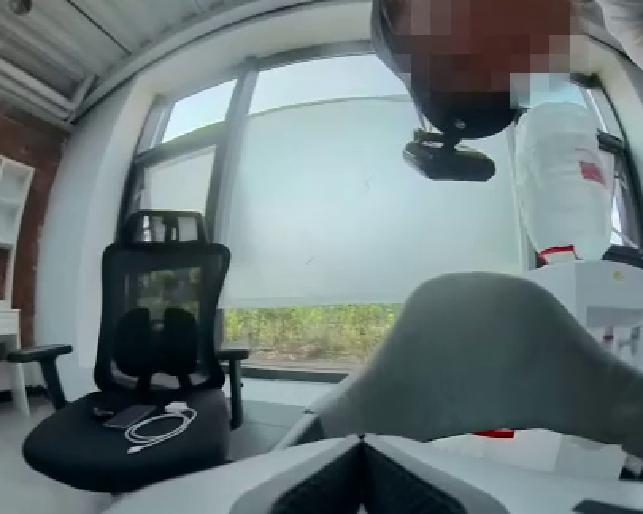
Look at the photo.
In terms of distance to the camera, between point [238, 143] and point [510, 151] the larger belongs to point [238, 143].
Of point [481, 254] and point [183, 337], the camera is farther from point [481, 254].
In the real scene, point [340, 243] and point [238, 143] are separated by 0.98 meters, point to point.
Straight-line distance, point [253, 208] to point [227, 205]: 0.17 meters.
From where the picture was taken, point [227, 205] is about 1.45 meters away.
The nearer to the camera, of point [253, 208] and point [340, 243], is point [340, 243].
